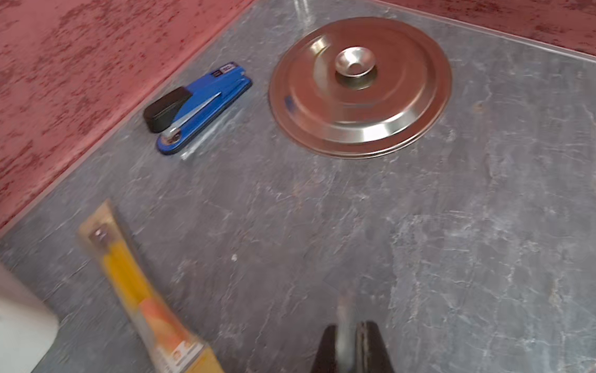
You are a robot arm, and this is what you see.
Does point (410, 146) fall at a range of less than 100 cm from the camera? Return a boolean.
true
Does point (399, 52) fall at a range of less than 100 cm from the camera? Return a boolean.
true
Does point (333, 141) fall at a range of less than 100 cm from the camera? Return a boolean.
true
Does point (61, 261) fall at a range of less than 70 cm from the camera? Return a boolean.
true
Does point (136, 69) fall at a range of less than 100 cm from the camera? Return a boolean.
true
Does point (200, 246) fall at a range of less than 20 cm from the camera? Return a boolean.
false
